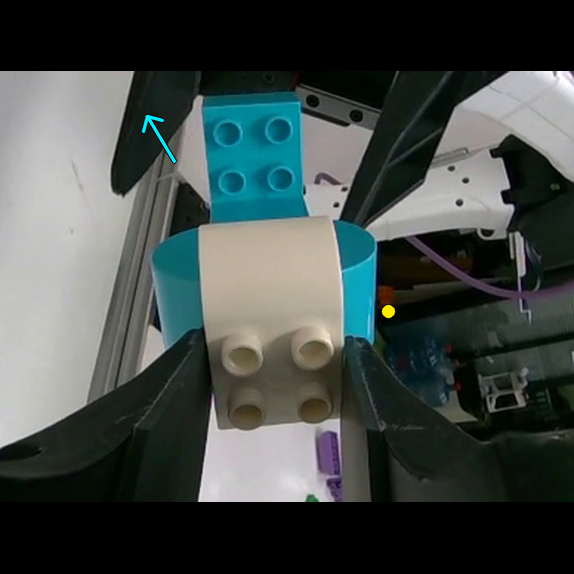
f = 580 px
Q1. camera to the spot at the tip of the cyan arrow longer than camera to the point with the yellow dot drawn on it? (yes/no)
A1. no

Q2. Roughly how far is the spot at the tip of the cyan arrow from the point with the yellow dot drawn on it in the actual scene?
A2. 427 cm

